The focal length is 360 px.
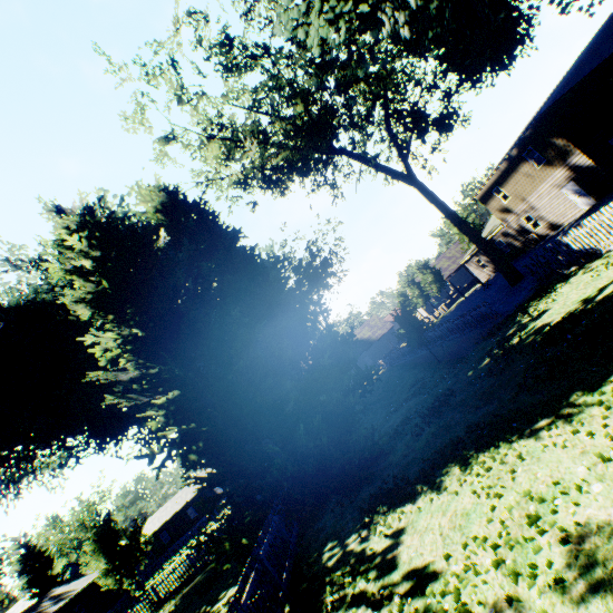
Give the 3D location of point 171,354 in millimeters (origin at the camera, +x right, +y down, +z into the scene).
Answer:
(-4789, 1729, 12976)

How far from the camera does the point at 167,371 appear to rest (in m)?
12.4

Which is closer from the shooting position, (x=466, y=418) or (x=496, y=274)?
(x=466, y=418)

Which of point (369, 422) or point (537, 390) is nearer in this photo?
point (537, 390)

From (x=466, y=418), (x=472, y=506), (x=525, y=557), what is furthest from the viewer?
(x=466, y=418)

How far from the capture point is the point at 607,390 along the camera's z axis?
5.29 meters

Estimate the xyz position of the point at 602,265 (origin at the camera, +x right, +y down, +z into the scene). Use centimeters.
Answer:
(937, -128, 1078)

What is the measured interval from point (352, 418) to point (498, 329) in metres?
7.28

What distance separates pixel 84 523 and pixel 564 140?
96.7m

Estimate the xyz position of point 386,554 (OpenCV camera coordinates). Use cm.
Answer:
(145, 451, 640)

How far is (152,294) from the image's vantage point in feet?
44.8

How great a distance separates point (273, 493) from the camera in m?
12.6

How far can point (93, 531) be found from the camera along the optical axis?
24.9 metres

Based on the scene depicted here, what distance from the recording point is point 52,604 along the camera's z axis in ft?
112

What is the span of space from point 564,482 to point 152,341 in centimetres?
1218

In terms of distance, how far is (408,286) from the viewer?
183ft

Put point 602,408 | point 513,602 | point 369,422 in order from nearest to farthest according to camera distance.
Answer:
point 513,602 < point 602,408 < point 369,422

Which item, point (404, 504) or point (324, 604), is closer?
point (324, 604)

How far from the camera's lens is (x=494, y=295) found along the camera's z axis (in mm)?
23736

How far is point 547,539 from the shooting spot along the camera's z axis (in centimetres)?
381

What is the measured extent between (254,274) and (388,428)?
54.0ft

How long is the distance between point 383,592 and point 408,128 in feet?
79.8

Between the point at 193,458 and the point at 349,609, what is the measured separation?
6.83 meters
